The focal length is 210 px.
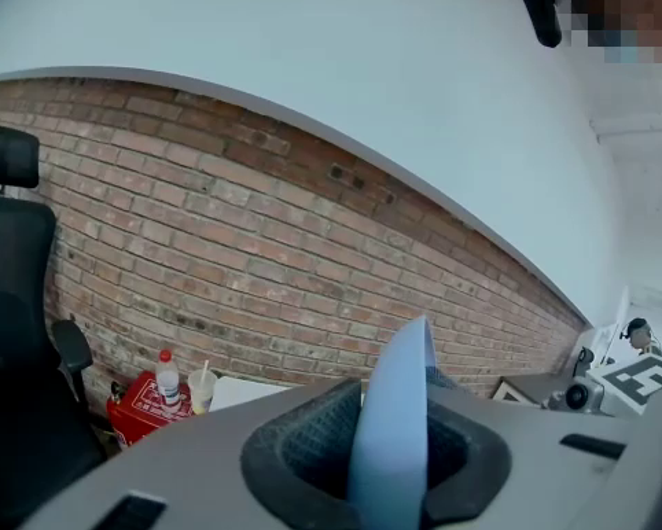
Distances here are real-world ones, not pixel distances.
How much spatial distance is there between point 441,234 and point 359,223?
345 millimetres

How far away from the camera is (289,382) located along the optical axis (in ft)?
2.383

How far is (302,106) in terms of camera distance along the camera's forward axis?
1.459 feet

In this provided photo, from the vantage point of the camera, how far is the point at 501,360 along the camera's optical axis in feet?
3.247

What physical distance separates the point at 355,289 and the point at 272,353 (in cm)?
37.0

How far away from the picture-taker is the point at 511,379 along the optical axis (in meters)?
1.010

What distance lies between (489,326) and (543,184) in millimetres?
773

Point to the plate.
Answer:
(389, 444)

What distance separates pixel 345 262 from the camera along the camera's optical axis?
2.250ft

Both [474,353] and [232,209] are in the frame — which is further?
[474,353]

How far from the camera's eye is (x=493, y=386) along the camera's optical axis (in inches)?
40.86

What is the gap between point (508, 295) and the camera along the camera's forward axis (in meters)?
0.885

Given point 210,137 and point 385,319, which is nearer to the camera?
point 210,137

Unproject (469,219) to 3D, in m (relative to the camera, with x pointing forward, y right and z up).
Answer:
(0.631, 0.484, 0.174)

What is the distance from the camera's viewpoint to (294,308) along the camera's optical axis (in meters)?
0.681

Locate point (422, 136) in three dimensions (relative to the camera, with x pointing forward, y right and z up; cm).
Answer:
(49.8, 24.2, 36.8)

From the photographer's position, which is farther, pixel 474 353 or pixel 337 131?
pixel 474 353

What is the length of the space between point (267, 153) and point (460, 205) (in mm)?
617
